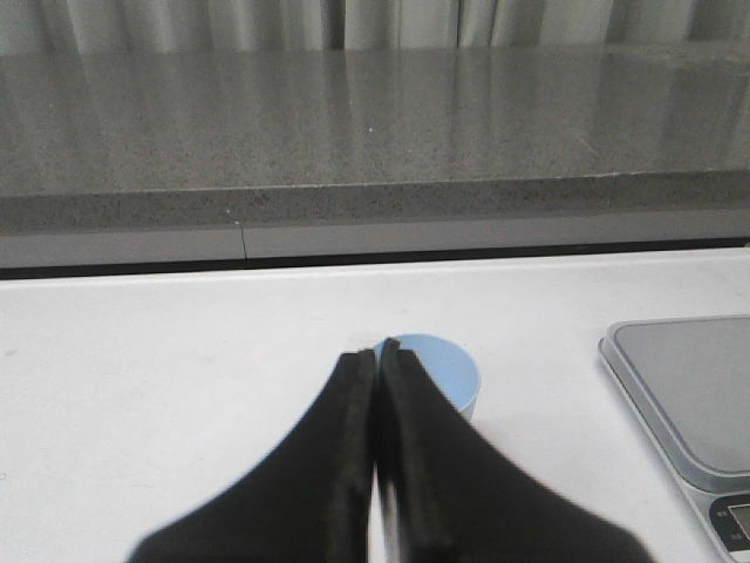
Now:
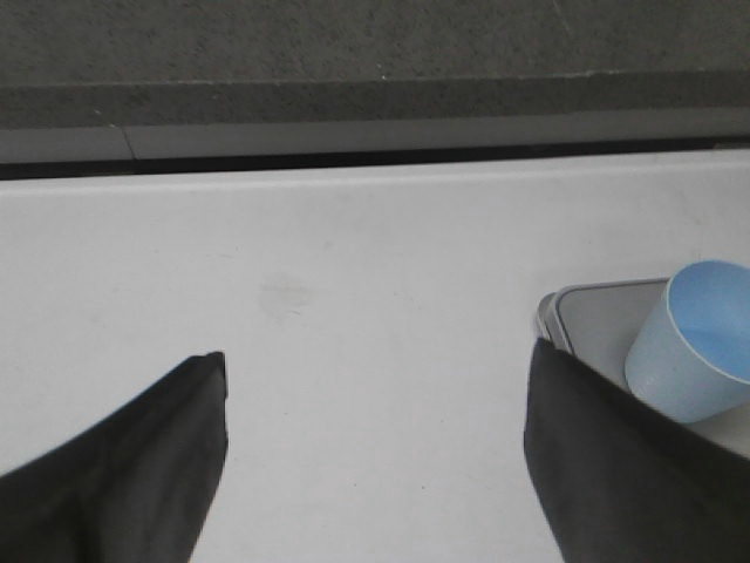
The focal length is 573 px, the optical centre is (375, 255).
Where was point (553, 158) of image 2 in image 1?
[598, 256]
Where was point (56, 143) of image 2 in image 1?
[191, 242]
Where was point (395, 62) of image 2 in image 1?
[456, 172]
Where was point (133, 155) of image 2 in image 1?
[247, 253]
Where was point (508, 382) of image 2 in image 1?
[579, 409]
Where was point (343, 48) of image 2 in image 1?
[415, 166]
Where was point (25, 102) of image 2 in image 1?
[177, 203]
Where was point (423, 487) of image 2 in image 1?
hidden
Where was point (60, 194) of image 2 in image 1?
[188, 282]
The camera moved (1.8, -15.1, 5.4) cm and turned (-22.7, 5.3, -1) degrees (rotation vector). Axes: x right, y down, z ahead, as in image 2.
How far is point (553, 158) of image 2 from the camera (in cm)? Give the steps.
Match in image 1: (598, 256)
Lens distortion: small
With the camera's turn undone = (598, 256) rotated by (22.7, -5.3, 1) degrees = (555, 24)
Parallax in y = 24 − 158 = -134 px
Pixels from centre = 24 − 255 = -231 px
Depth = (focal length × move down − pixels from centre × move ahead) / parallax = (573 × (-15.1) − (-231) × 5.4) / (-134) = (-8652.3 − (-1247.4)) / (-134) = -7404.9 / (-134) = 55.3 cm
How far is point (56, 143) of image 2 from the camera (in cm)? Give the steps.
Match in image 1: (191, 242)
Lens distortion: small
With the camera's turn undone = (191, 242) rotated by (22.7, -5.3, 1) degrees = (111, -10)
Parallax in y = -10 − 143 = -153 px
Pixels from centre = -10 − 255 = -265 px
Depth = (focal length × move down − pixels from centre × move ahead) / parallax = (573 × (-15.1) − (-265) × 5.4) / (-153) = (-8652.3 − (-1431)) / (-153) = -7221.3 / (-153) = 47.2 cm
